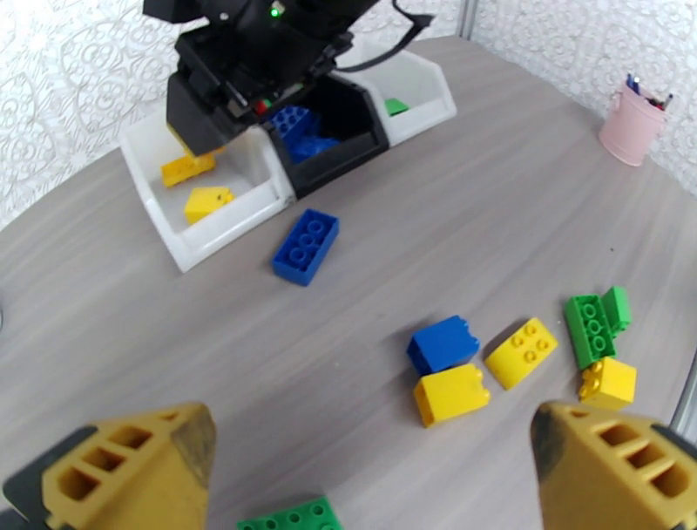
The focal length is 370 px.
Query: Judging by the photo, is the long green lego at x=584, y=311 left of the gripper fingertips or right of them?
(A) left (B) right
Result: (B) right
Query: Along the camera's depth axis, is the yellow brick at x=446, y=394 closer or farther than the white bin at x=250, y=170?
(A) farther (B) closer
Result: (B) closer
Query: Would you say the yellow brick at x=446, y=394 sits to the right of the claw?
(A) No (B) Yes
Result: (B) Yes
Query: Which way along the image's horizontal axis does the long green lego at x=584, y=311 need to go to meet the white bin at x=250, y=170? Select left or right.
(A) right (B) left
Result: (B) left
Query: Relative to the photo, should the yellow brick at x=446, y=394 be pushed down or up so it arrives at the long green lego at x=584, y=311?
(A) down (B) up
Result: (B) up
